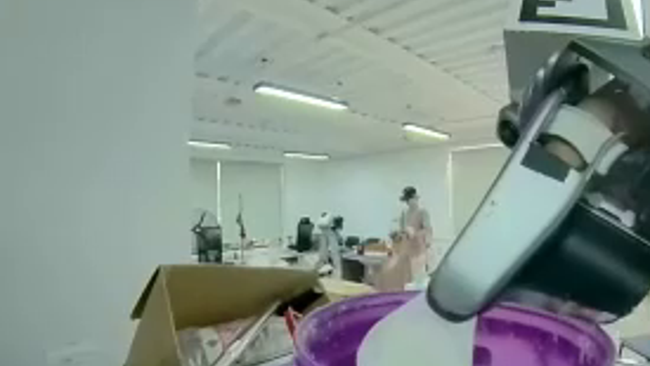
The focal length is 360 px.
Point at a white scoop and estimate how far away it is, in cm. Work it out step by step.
Pixel: (417, 343)
Endpoints: (363, 342), (472, 351)
Size in pixels = √((472 - 363)² + (351 - 342)²) = 109 px
Real size ≈ 4.4 cm
Depth = focal length · real size / size in pixels = 360 · 4.4 / 109 = 14.5 cm
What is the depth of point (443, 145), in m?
5.07
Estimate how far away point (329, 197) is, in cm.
503.5
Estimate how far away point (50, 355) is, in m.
0.74
